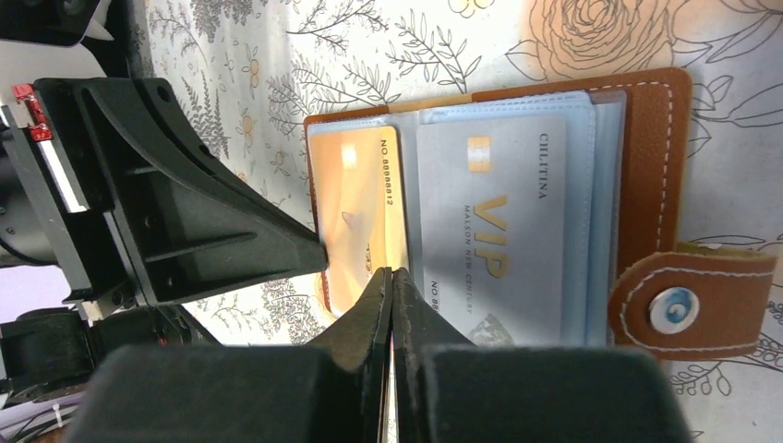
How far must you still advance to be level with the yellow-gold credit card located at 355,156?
About 0.04 metres.
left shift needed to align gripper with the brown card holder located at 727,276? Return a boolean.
False
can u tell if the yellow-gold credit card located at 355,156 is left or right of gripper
Left.
